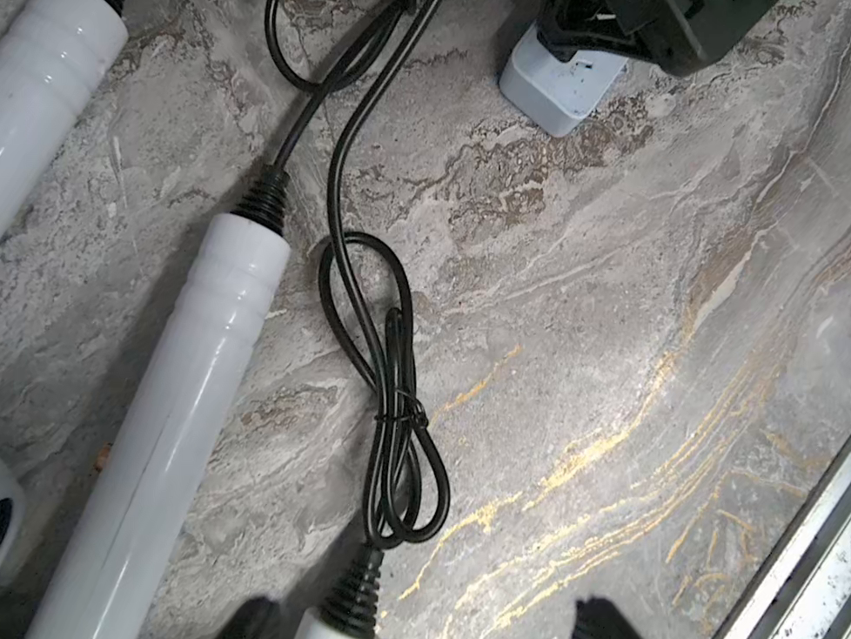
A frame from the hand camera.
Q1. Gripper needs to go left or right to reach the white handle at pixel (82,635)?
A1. Left

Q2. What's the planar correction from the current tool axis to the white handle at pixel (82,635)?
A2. Left by 4.5 inches, then down by 3.6 inches

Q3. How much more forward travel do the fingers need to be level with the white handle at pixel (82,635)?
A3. Roughly 2.5 inches

